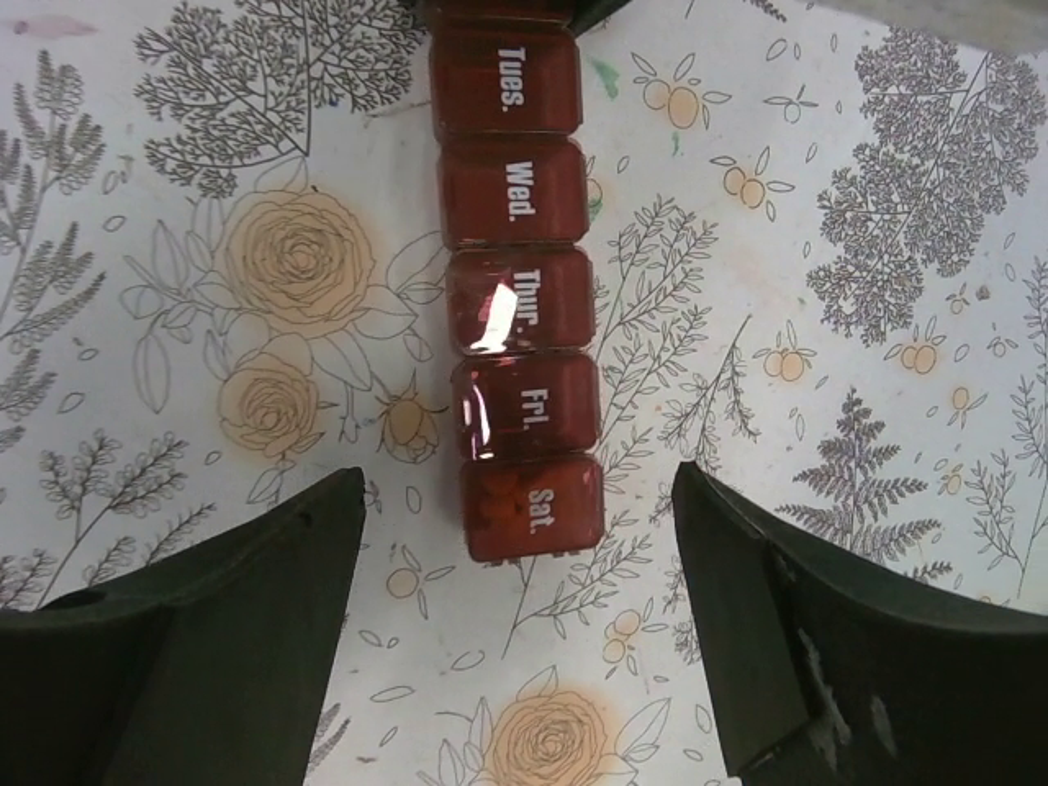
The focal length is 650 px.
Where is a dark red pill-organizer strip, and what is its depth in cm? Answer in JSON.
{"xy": [503, 58], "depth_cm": 16.3}
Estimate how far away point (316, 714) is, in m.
0.118
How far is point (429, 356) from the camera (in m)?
0.189
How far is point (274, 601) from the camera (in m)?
0.097
